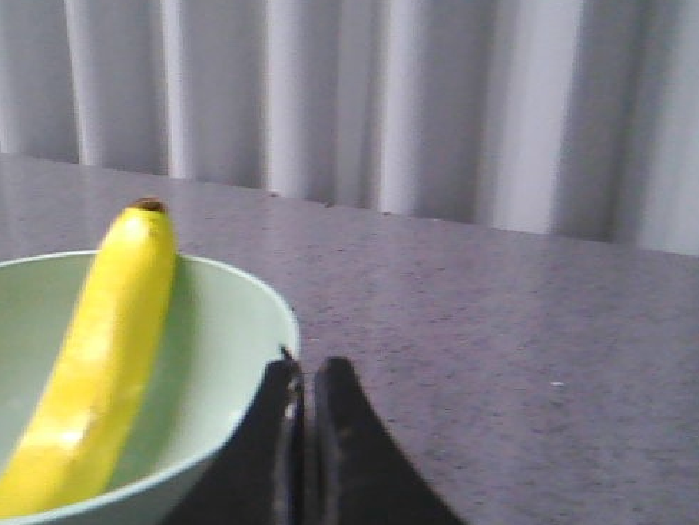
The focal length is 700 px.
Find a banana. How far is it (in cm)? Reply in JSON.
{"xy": [62, 462], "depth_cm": 27.9}
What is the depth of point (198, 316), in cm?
35.3
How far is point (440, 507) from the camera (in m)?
0.072
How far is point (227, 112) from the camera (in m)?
0.788
